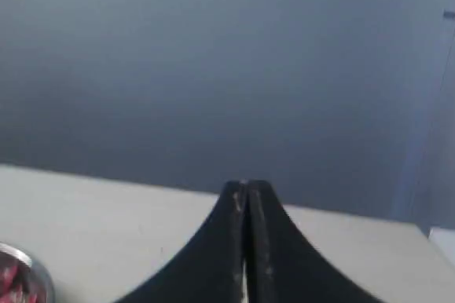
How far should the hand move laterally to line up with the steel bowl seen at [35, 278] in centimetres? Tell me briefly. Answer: 21.6 centimeters left, more or less.
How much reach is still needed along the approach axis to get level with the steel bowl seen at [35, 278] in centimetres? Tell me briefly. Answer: 21.3 centimeters in the pointing direction.
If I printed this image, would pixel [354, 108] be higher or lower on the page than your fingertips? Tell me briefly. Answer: In the image, pixel [354, 108] appears higher than the fingertips.
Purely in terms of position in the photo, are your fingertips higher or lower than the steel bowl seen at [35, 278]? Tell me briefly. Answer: In the photo, the fingertips appear higher than the steel bowl seen at [35, 278].
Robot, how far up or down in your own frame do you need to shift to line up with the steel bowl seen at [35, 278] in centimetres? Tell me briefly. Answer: 23.3 centimeters down in the tool frame.
